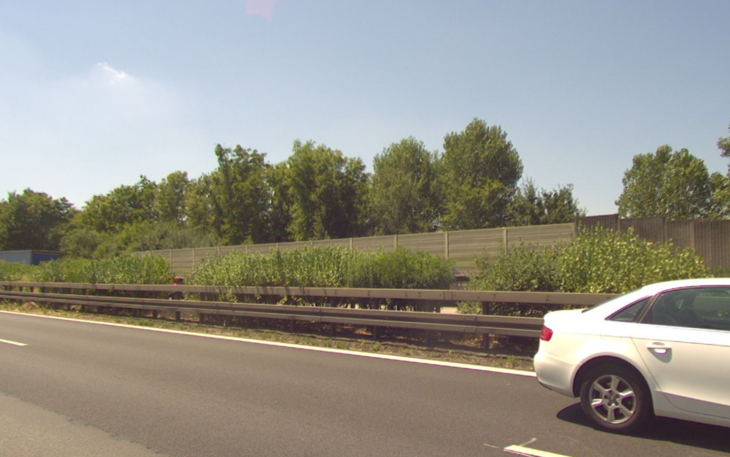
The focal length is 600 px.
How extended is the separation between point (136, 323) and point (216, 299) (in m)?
3.19

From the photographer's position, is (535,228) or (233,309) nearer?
(233,309)

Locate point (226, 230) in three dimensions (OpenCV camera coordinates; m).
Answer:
(-13.98, 0.15, 60.95)

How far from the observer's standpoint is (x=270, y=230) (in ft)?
198

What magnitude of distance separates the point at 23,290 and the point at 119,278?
10.4 m

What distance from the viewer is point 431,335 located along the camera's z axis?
690cm

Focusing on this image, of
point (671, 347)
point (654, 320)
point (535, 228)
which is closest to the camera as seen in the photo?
point (671, 347)

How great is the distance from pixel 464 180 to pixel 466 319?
43500 mm

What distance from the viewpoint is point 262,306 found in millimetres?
14379

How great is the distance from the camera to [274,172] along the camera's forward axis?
64.0m

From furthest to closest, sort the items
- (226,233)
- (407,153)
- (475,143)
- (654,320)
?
(226,233), (407,153), (475,143), (654,320)

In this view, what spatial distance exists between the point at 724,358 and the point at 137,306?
56.1 ft

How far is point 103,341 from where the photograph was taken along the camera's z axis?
13.6 metres

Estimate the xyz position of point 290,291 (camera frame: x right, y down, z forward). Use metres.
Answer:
(-1.74, 1.43, 14.07)

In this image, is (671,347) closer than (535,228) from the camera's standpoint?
Yes

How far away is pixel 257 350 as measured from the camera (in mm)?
11930

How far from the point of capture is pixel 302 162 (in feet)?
166

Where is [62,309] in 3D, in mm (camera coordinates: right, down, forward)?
(-11897, 3126, 23816)

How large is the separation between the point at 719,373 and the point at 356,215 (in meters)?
44.3

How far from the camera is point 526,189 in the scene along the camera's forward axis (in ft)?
122

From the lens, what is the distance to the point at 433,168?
173 ft

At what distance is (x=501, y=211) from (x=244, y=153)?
30451 mm
